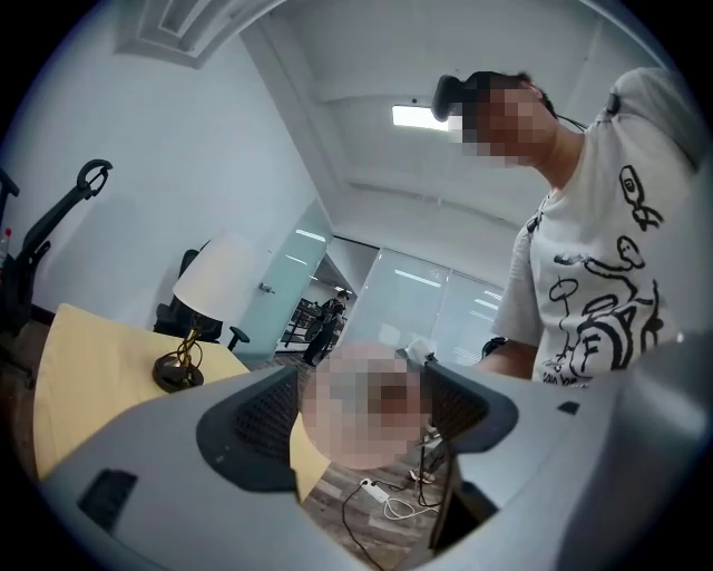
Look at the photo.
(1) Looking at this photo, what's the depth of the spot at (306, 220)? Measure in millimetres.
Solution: 2122mm
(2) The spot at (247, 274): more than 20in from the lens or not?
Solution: No
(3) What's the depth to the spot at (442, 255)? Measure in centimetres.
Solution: 226.6cm
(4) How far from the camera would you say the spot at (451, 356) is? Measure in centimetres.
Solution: 185.8cm
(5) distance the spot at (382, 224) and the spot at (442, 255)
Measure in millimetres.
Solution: 1051mm
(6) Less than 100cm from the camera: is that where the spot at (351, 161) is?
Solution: No
